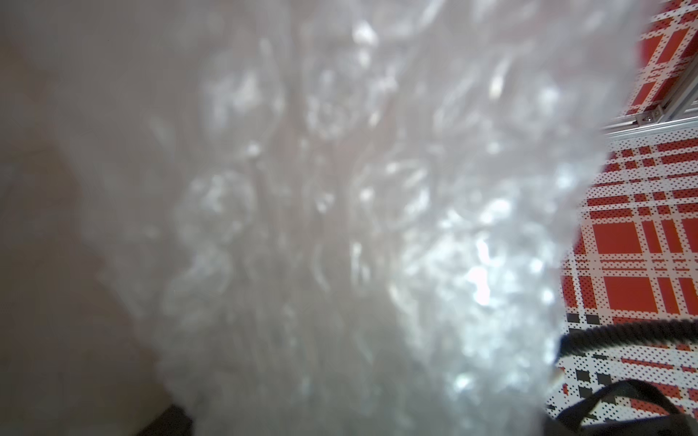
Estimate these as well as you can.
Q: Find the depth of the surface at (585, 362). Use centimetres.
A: approximately 49.4 centimetres
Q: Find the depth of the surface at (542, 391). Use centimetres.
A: approximately 8.1 centimetres
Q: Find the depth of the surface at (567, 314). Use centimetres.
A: approximately 53.7 centimetres
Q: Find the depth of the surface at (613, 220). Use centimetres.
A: approximately 52.7 centimetres
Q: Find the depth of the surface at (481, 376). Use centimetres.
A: approximately 7.3 centimetres
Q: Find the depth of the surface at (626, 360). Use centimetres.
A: approximately 46.4 centimetres
